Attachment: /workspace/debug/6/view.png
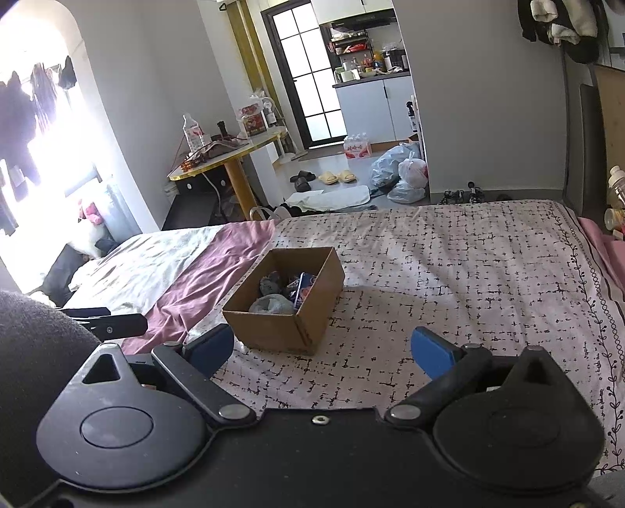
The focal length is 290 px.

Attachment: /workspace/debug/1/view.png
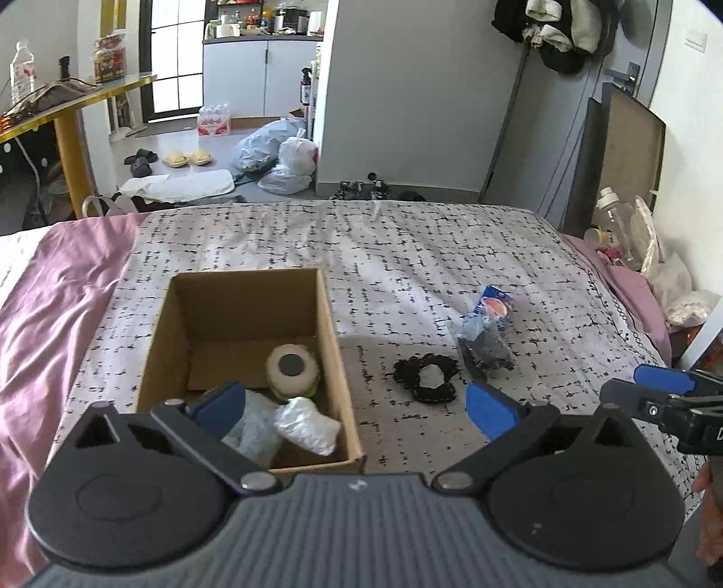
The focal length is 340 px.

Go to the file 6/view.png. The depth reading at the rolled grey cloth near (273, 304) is 0.52 m.
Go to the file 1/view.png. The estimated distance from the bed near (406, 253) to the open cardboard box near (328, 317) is 0.30 m.
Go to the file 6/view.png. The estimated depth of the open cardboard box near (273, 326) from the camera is 0.45 m.
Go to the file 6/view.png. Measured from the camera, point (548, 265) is 0.46 m away.
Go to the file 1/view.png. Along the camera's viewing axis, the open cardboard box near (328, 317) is 0.28 m out.
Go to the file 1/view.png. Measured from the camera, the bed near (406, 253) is 0.54 m away.
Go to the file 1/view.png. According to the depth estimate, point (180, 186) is 1.48 m from the camera.
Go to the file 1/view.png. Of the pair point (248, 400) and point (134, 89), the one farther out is point (134, 89).
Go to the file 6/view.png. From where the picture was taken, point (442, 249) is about 0.63 m away.
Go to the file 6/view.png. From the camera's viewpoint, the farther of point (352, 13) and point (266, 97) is point (266, 97).
